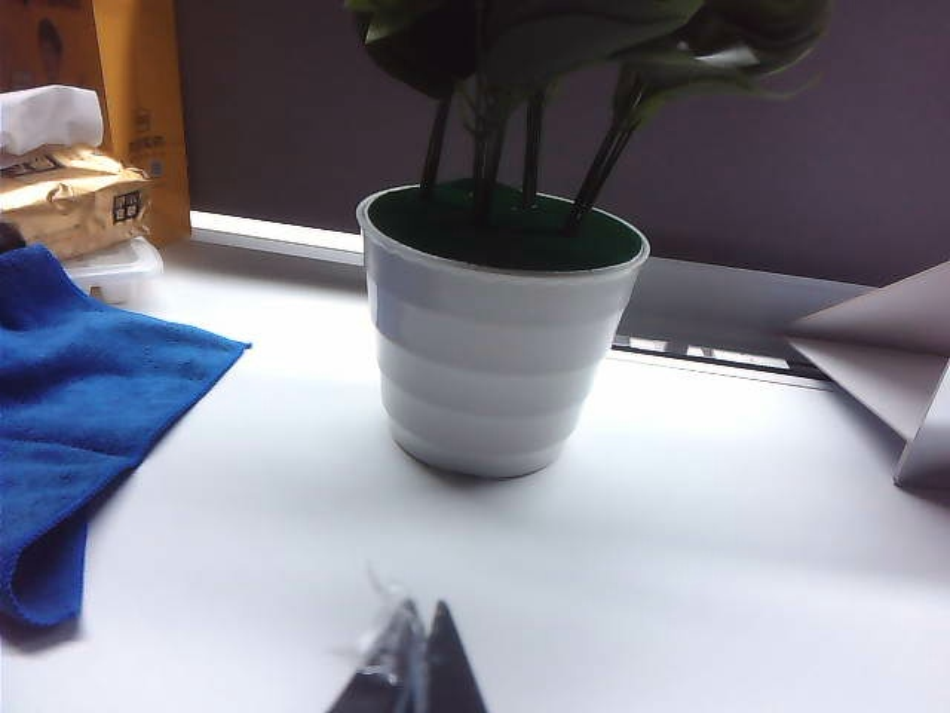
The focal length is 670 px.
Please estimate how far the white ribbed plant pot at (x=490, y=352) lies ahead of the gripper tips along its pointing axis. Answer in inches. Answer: 9.0 inches along the approach axis.
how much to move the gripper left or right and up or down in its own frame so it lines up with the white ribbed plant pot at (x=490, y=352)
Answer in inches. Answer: It's 0.3 inches right and 3.2 inches down in the gripper's frame.
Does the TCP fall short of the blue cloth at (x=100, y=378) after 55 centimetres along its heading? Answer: No.
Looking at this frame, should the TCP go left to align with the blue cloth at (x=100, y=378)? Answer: Yes.
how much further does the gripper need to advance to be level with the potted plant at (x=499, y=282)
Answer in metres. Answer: 0.224 metres ahead.
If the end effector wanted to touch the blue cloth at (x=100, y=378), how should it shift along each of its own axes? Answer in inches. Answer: The fingertips will meet the blue cloth at (x=100, y=378) after a gripper-frame move of 9.4 inches left, 5.5 inches down and 11.9 inches forward.
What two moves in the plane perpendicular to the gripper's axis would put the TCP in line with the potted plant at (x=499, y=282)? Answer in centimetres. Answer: To center the potted plant at (x=499, y=282) on the tool axis, the gripper moves 1.3 centimetres right and 4.1 centimetres down.
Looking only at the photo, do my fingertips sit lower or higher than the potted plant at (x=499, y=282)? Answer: The fingertips are lower in the photo.
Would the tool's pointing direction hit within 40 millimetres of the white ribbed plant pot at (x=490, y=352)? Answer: No.
